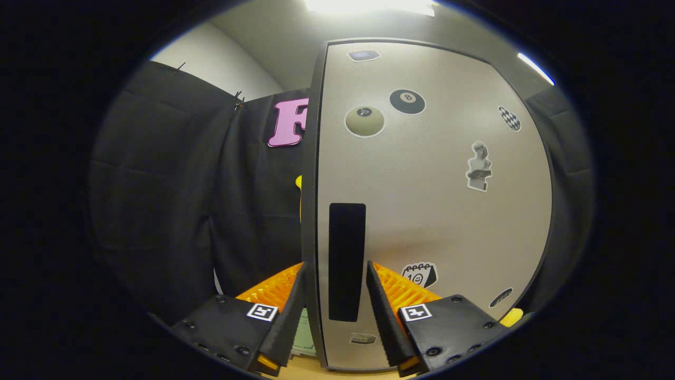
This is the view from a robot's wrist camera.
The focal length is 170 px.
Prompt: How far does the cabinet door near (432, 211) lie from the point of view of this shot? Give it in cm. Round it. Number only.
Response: 16

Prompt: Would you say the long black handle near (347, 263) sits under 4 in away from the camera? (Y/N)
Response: N

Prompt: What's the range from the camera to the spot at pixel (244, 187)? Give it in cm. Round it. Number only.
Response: 48

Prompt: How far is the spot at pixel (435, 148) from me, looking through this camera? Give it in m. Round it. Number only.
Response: 0.16

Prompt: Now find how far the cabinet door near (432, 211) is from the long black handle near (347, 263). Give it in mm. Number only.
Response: 110

